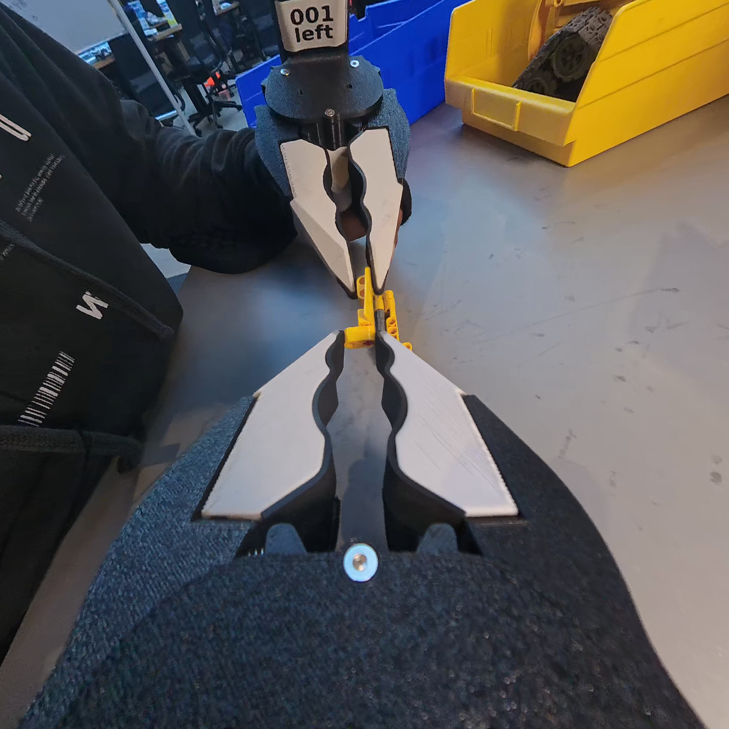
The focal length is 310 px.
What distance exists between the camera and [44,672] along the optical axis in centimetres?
15.5

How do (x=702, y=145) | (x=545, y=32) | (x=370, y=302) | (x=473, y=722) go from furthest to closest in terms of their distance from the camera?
(x=545, y=32), (x=702, y=145), (x=370, y=302), (x=473, y=722)

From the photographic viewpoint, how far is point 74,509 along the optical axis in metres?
0.206

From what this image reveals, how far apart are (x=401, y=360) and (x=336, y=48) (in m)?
0.214

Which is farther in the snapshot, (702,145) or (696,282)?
(702,145)

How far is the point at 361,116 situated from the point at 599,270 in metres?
0.187

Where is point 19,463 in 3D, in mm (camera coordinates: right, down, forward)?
(-189, 54, 168)

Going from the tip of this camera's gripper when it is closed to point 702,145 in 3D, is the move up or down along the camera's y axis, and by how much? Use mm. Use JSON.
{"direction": "up", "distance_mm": 169}

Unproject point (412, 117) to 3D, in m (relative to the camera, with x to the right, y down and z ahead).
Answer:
(0.068, -0.349, 0.432)

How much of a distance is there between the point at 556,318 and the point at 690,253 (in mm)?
98

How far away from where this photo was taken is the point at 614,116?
0.258 m

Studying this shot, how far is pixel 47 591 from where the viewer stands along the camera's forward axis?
179 mm

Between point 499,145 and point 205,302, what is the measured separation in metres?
0.364

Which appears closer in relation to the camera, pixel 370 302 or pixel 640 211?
pixel 370 302

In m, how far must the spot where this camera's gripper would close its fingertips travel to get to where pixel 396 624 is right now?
0.120

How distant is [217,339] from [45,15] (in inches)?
117.98

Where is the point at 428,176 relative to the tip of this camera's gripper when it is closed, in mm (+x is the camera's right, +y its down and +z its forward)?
(72, -198, 193)

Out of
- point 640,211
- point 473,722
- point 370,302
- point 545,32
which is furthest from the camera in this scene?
point 545,32

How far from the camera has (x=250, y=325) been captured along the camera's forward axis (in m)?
0.274

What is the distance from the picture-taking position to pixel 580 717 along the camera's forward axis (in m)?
0.037

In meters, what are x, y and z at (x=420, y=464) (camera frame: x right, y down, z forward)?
(0.013, 0.024, 0.073)

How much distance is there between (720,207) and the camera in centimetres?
21.5

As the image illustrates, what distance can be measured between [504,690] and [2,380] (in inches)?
9.95

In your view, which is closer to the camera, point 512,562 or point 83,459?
point 512,562

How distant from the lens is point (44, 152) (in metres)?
0.212

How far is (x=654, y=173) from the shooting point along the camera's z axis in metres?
0.252

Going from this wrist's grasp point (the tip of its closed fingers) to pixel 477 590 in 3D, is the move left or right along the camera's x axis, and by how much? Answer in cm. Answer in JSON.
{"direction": "right", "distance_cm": 1.8}
